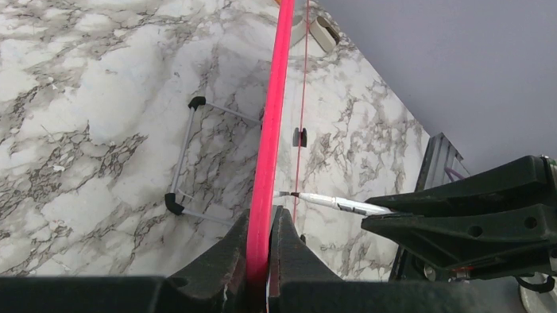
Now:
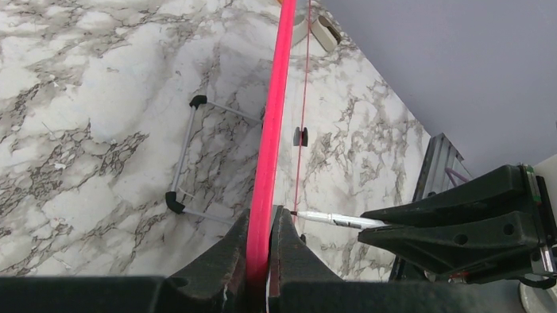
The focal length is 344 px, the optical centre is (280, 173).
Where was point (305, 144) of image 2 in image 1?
[304, 144]
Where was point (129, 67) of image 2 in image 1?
[127, 68]
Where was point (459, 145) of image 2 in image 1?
[459, 145]
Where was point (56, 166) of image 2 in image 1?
[55, 168]
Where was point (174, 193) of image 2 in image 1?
[173, 194]
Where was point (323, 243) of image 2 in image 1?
[323, 243]
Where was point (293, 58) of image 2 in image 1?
[292, 58]
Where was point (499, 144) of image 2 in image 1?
[498, 143]
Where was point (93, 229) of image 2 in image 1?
[92, 231]
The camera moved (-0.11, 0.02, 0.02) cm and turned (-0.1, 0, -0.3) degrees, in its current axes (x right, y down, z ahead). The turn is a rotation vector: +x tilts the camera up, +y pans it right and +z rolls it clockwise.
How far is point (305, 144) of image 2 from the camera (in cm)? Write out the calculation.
In image 1: (304, 144)
Lens distortion: small
Without the rotation = (304, 144) rotated by (0.1, 0, 0.3) degrees = (304, 144)
Disparity in x = 304 - 305 = -1 px, too small to triangulate
Depth by eye ≈ 50.1 cm
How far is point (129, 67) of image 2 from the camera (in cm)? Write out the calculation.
In image 1: (127, 68)
Lens distortion: small
Without the rotation = (127, 68) rotated by (0.1, 0, 0.3) degrees = (127, 67)
Disparity in x = 127 - 129 = -2 px, too small to triangulate
Depth by eye ≈ 38.9 cm
